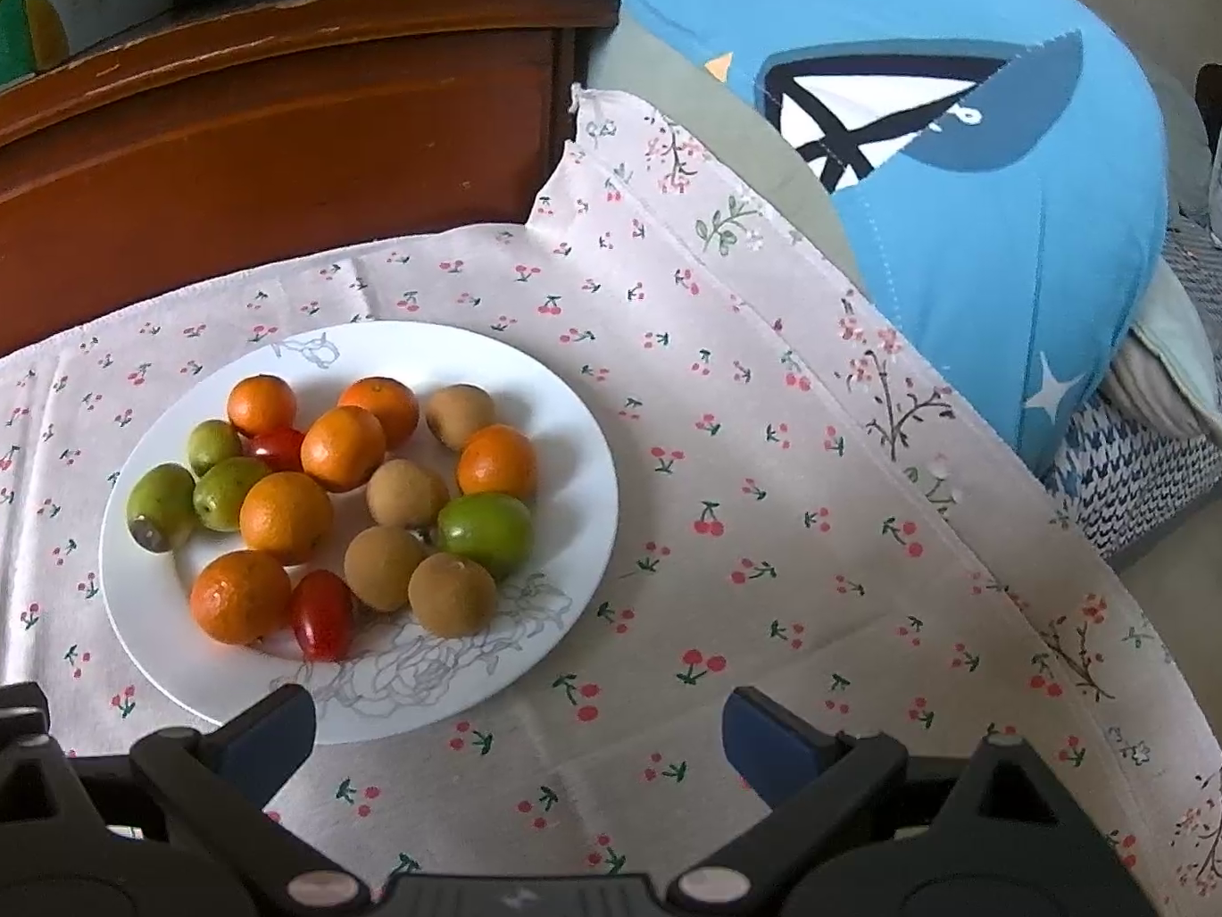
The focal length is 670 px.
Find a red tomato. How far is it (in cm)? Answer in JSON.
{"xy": [320, 607], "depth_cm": 20.5}
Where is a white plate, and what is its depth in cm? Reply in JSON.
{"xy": [404, 679], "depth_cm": 20.2}
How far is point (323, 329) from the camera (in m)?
0.303
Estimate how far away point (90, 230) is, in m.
0.292
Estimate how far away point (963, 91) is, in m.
0.132
